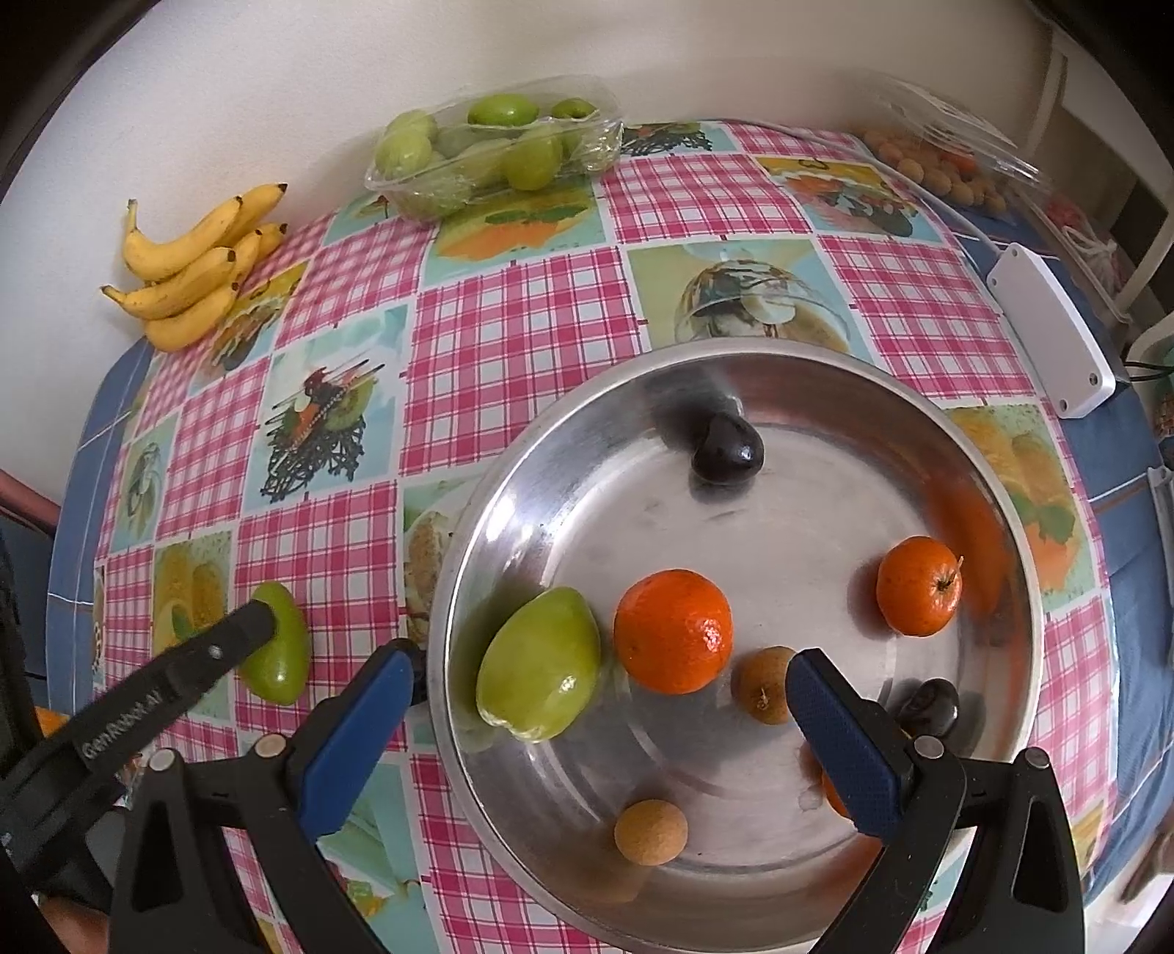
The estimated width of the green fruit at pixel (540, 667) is 35 millimeters.
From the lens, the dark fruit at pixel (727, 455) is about 158 millimeters away.
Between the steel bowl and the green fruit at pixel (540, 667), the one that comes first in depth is the green fruit.
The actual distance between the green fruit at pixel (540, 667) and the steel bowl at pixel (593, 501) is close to 70 millimeters.
